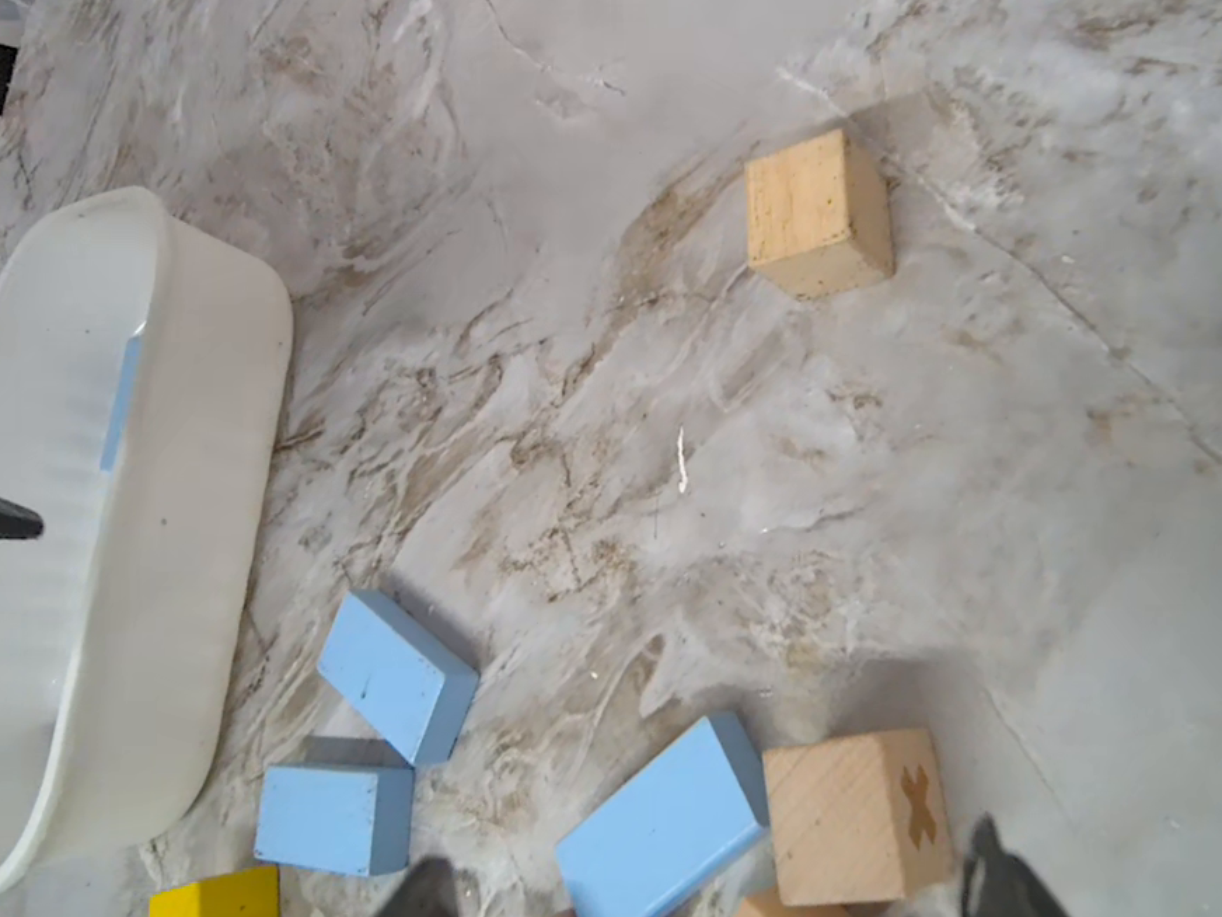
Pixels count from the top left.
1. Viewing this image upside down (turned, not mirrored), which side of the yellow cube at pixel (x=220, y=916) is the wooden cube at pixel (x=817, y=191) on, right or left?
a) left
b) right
a
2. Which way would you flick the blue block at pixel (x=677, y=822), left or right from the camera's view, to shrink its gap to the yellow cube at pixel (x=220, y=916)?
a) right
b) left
b
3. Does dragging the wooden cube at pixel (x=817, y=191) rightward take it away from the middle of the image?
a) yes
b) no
a
